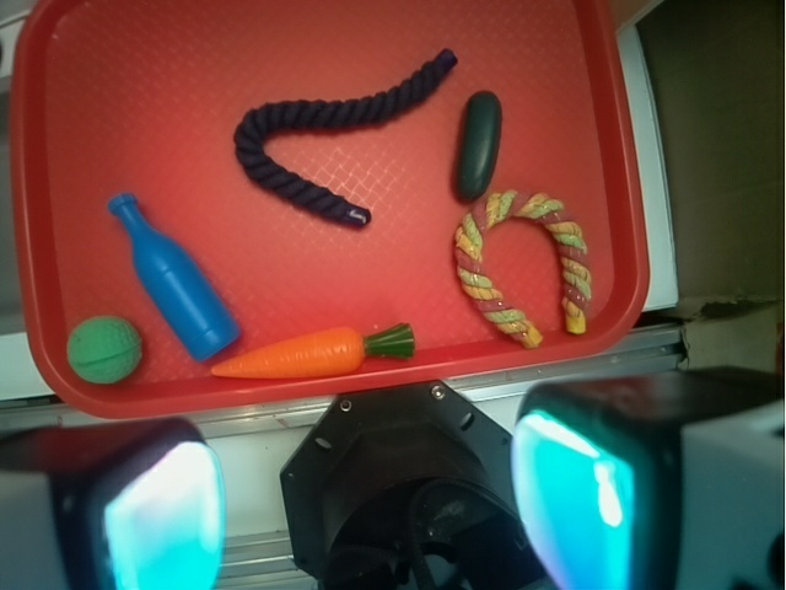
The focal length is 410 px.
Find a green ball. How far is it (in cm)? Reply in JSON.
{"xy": [105, 344], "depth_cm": 22.2}
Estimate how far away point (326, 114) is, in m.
0.23
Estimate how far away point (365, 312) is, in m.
0.25
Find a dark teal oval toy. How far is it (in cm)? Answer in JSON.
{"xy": [484, 110], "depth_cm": 23.5}
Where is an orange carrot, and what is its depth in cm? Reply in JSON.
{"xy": [328, 353], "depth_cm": 23.1}
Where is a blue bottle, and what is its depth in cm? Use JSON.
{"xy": [170, 275], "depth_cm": 22.1}
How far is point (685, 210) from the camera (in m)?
0.27
